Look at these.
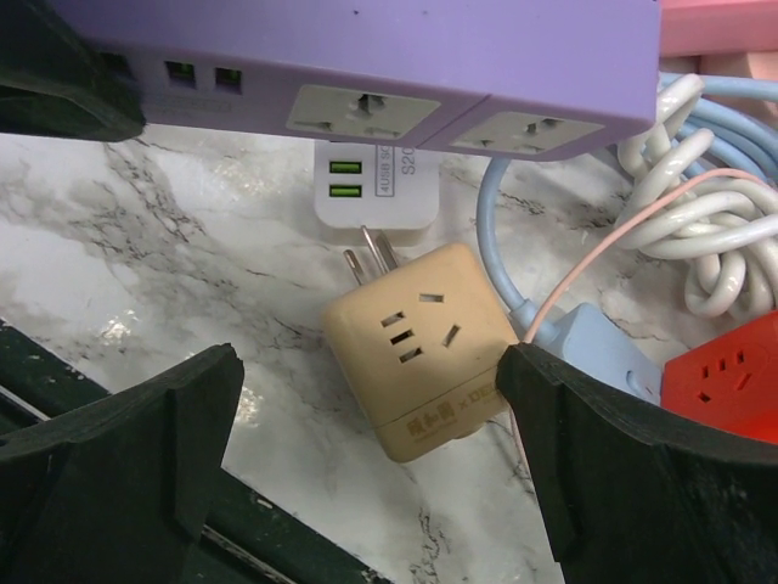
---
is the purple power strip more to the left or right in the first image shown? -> left
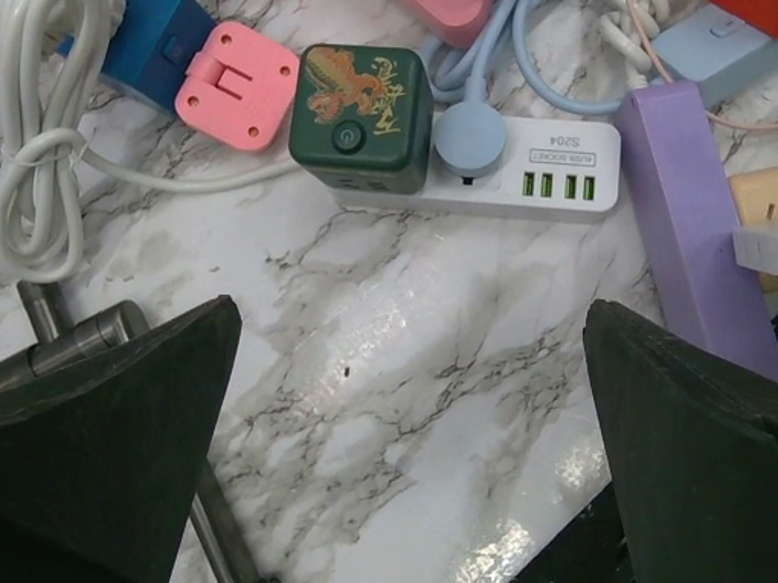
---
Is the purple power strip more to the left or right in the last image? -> right
